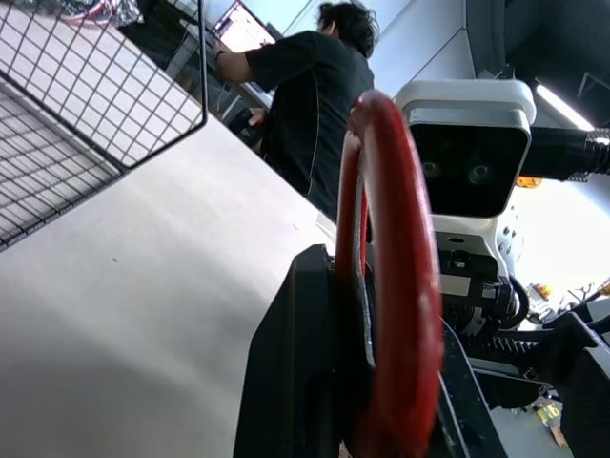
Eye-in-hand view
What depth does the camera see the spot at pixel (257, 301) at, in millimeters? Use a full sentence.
Along the camera's viewing axis, the spot at pixel (257, 301) is 286mm out.
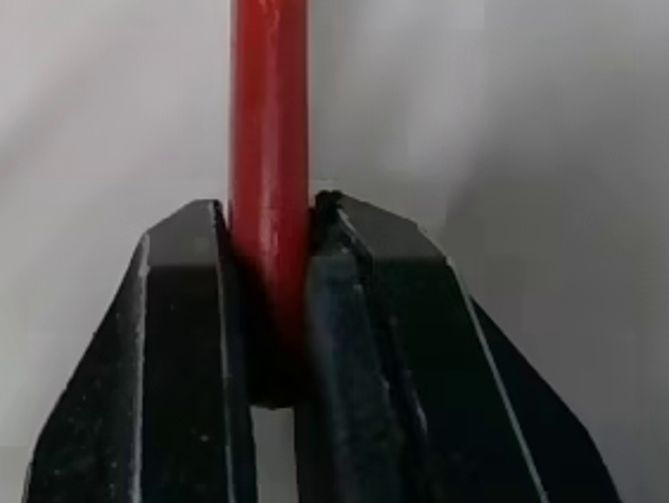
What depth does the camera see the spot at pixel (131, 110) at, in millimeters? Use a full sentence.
Along the camera's viewing axis, the spot at pixel (131, 110) is 125mm out.
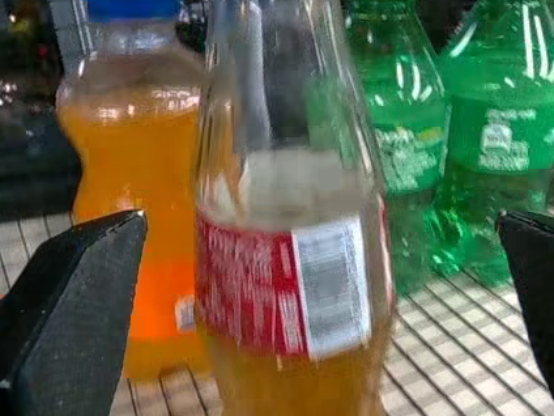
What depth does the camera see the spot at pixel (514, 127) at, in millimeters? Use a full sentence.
Along the camera's viewing axis, the spot at pixel (514, 127) is 231mm out.
